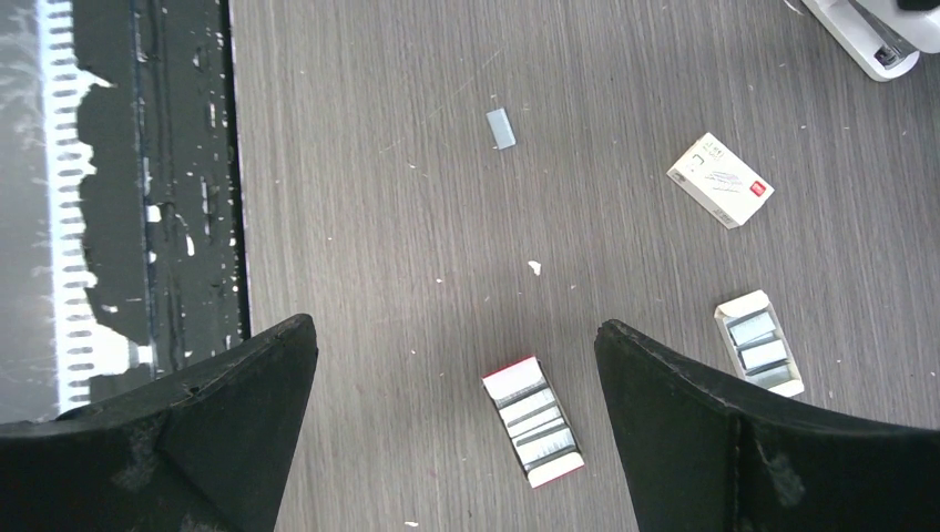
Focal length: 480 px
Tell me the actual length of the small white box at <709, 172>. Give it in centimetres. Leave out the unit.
5.5
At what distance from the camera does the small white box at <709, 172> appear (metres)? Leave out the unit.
0.293
